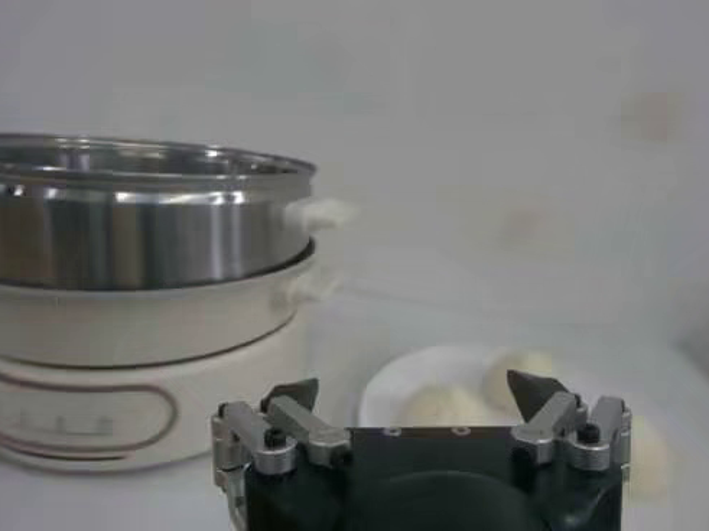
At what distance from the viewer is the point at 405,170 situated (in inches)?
27.98

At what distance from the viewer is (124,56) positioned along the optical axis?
774mm

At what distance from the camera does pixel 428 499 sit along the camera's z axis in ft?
0.421

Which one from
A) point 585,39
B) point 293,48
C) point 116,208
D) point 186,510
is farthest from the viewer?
point 293,48

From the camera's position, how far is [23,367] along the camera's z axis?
1.053ft

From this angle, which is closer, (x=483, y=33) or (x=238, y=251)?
(x=238, y=251)

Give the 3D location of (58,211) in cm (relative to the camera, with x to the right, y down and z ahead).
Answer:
(-16.8, -3.1, 28.5)

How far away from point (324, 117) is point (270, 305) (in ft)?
1.430

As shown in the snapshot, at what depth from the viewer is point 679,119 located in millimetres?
596

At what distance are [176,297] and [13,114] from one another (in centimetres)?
74.2

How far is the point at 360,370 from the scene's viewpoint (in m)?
0.548

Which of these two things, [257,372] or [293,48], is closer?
[257,372]

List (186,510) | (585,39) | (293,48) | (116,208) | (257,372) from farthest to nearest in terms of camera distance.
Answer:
1. (293,48)
2. (585,39)
3. (257,372)
4. (186,510)
5. (116,208)

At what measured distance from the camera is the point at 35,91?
82.5 cm

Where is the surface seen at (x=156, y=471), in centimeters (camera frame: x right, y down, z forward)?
(-14.7, 15.3, 36.2)

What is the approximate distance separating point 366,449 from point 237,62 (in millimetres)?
707

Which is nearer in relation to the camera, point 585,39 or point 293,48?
point 585,39

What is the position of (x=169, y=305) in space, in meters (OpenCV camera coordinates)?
(-0.121, 0.026, 0.322)

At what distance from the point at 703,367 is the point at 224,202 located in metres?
0.741

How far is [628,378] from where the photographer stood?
2.000ft

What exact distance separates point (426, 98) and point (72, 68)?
1.868ft

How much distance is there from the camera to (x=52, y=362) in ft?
1.044

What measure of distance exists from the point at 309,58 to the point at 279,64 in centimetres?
4.8
